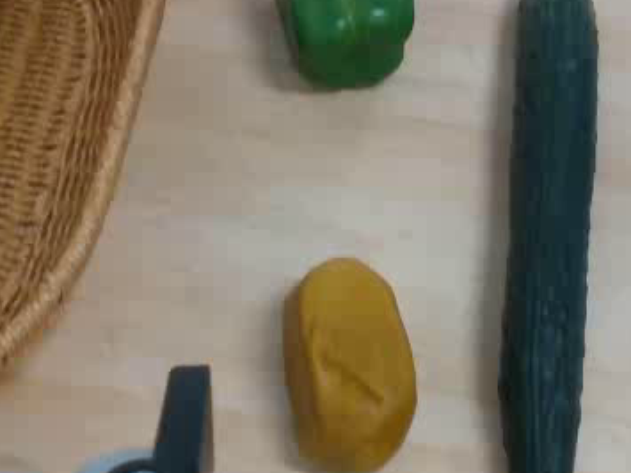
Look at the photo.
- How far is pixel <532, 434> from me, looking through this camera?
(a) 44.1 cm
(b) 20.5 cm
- (a) 44.1 cm
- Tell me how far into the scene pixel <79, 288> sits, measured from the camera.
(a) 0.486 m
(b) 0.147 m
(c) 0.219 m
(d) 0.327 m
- (a) 0.486 m
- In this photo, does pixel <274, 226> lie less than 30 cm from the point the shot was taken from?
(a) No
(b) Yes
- (a) No
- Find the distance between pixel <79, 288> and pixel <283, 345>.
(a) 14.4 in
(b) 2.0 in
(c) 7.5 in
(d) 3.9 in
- (d) 3.9 in
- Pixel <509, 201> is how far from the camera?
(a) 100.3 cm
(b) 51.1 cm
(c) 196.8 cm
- (b) 51.1 cm
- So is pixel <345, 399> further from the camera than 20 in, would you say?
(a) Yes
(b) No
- (b) No
